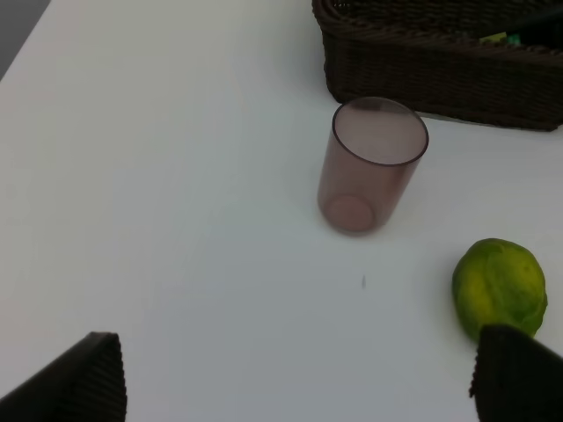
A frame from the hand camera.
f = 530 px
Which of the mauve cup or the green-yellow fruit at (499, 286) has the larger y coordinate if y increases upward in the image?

the mauve cup

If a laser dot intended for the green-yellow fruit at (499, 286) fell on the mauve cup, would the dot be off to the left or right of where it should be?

left

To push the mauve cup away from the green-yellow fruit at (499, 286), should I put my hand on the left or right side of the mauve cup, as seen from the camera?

right

